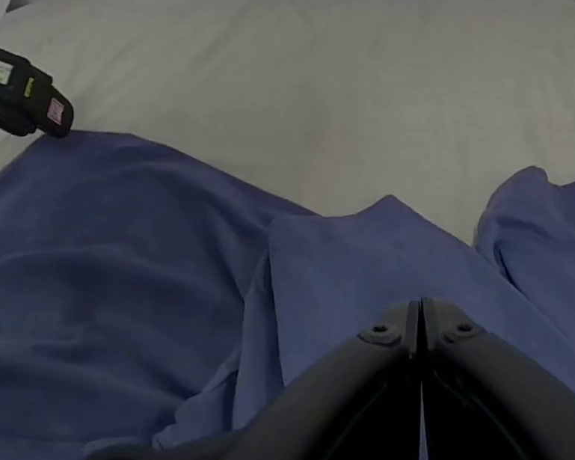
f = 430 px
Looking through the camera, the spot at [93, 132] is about 42 cm away.
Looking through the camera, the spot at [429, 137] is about 35 cm away.
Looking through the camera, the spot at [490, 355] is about 8 cm away.
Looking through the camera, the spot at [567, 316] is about 21 cm away.
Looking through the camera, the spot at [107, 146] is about 39 cm away.
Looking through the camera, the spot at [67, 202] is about 34 cm away.
